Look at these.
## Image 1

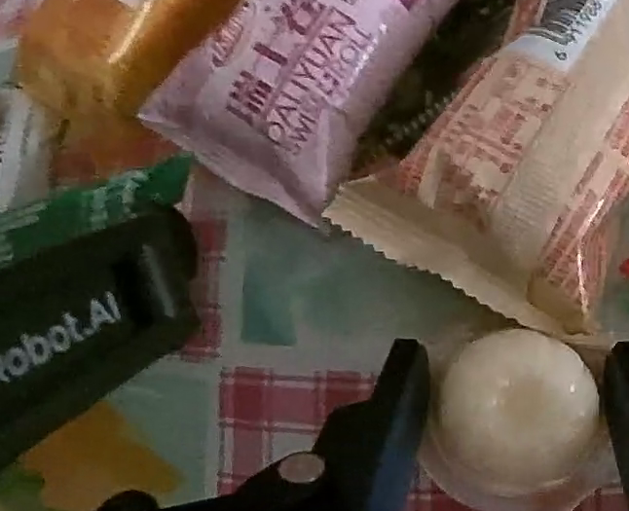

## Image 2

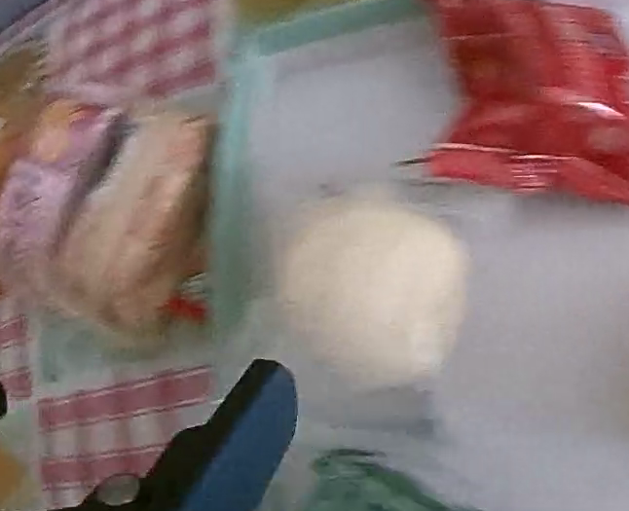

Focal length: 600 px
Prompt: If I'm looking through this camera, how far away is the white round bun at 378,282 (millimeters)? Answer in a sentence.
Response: In this image, the depth of the white round bun at 378,282 is roughly 161 mm.

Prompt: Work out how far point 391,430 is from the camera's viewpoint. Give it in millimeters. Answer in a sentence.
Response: The estimated depth of point 391,430 from the camera is 186 mm.

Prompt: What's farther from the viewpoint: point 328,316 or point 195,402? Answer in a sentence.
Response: Between point 195,402 and point 328,316, the one that lies farther from the camera is point 195,402.

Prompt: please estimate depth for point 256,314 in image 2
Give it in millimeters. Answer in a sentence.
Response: In camera coordinates, point 256,314 in image 2 has a depth of 171 mm.

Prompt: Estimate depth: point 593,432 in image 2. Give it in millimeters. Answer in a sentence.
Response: Point 593,432 in image 2 has a depth from the camera of 159 mm.

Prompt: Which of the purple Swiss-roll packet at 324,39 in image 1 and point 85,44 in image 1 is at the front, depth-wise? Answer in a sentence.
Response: Comparing how far the purple Swiss-roll packet at 324,39 in image 1 and point 85,44 in image 1 are from the camera, the nearer is the purple Swiss-roll packet at 324,39 in image 1.

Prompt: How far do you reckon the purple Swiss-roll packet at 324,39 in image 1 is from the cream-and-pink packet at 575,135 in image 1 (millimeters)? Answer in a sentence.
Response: A string stretched from the purple Swiss-roll packet at 324,39 in image 1 to the cream-and-pink packet at 575,135 in image 1 would measure 62 mm.

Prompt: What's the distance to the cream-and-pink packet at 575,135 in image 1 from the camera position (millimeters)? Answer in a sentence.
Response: The estimated depth of the cream-and-pink packet at 575,135 in image 1 from the camera is 103 mm.

